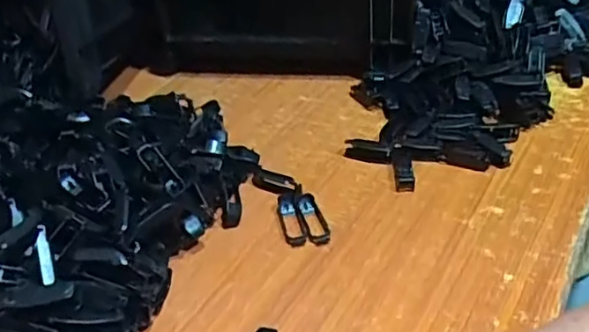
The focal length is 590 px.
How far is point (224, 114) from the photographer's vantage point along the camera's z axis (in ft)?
2.142

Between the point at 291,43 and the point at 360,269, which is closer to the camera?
the point at 360,269

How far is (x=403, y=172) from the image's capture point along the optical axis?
21.31 inches

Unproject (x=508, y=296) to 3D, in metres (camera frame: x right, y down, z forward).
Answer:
(0.159, 0.097, 0.439)

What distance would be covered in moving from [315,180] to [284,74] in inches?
8.70

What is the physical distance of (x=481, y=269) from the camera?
1.515 feet

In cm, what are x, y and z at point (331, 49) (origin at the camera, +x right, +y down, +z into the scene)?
(4.3, -13.7, 69.7)

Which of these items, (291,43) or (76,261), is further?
(291,43)

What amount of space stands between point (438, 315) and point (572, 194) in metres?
0.183

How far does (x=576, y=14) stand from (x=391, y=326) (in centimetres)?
49.9

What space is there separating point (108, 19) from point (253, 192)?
258 millimetres

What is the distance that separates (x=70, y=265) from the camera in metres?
0.431

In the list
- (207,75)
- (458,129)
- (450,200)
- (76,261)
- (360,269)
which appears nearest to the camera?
(76,261)

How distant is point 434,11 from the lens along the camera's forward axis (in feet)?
2.185

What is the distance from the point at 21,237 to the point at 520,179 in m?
0.420

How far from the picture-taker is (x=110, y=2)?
0.649 meters

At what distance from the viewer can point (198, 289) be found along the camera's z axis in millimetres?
473

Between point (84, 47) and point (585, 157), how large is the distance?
50.2cm

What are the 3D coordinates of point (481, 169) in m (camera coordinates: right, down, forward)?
(0.176, 0.003, 0.554)

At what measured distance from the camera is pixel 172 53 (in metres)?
0.748

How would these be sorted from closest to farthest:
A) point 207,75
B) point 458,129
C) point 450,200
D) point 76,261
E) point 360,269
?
1. point 76,261
2. point 360,269
3. point 450,200
4. point 458,129
5. point 207,75

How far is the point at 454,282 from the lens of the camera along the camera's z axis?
45.6cm
